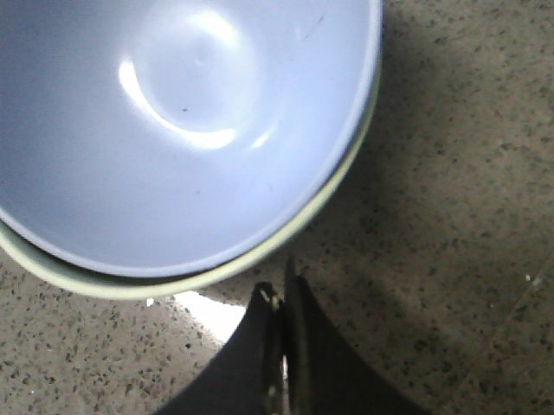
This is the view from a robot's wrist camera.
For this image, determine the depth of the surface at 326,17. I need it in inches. It's roughly 5.2 in from the lens.
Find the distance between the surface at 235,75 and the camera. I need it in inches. That's 6.4 in.
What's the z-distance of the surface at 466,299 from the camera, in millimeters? It's about 138 mm away.
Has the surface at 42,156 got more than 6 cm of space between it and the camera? yep
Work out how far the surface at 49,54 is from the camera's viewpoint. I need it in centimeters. The camera is 14.9 cm from the surface at 49,54.
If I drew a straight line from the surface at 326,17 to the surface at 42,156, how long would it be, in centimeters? Around 10.2 cm.
